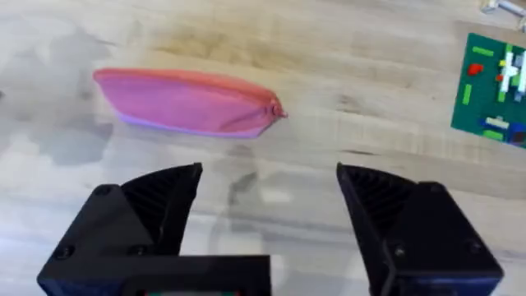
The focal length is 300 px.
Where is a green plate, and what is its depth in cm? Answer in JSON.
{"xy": [494, 91], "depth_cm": 46.3}
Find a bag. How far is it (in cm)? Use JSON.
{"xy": [185, 102], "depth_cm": 36.6}
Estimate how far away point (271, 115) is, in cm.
40.2
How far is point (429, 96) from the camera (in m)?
0.46
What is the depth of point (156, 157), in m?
0.43
